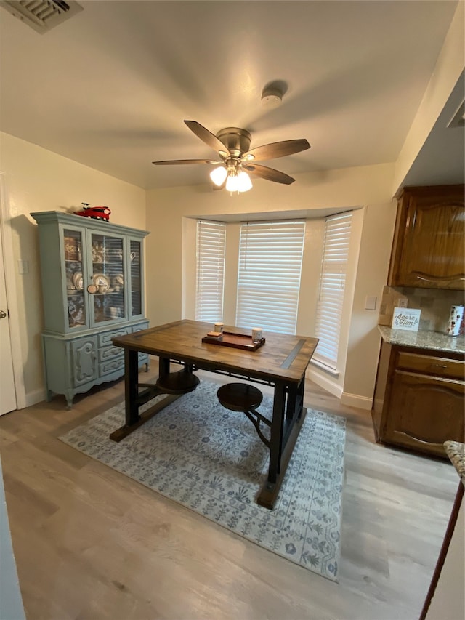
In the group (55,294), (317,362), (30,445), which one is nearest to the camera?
(30,445)

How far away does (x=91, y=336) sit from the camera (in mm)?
2580

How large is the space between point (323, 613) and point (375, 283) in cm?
236

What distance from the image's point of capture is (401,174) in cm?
207

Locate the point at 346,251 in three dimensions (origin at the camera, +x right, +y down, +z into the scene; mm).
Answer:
(1246, -633, 2766)

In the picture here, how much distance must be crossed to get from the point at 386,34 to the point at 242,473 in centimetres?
254

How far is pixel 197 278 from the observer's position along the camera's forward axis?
12.0 feet

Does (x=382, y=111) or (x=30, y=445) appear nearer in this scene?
(x=382, y=111)

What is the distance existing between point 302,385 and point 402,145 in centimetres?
220

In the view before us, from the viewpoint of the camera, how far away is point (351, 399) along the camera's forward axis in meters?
2.73

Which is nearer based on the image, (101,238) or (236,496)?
(236,496)

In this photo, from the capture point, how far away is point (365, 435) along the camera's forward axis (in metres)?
2.25

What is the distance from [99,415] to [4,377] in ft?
2.98

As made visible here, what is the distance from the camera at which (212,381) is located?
10.5 feet

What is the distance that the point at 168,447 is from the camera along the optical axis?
201 cm

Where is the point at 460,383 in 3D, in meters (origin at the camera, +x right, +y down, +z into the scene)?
(1.65, 0.53, 1.84)

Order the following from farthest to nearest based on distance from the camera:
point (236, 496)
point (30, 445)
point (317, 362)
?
point (317, 362)
point (30, 445)
point (236, 496)

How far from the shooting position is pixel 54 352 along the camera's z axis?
245 cm

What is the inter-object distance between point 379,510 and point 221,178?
2.43 metres

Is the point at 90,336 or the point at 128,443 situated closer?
the point at 128,443

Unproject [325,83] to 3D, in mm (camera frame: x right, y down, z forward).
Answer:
(523, -1277, 1435)

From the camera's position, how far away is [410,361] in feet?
6.40

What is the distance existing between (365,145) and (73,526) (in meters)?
3.27
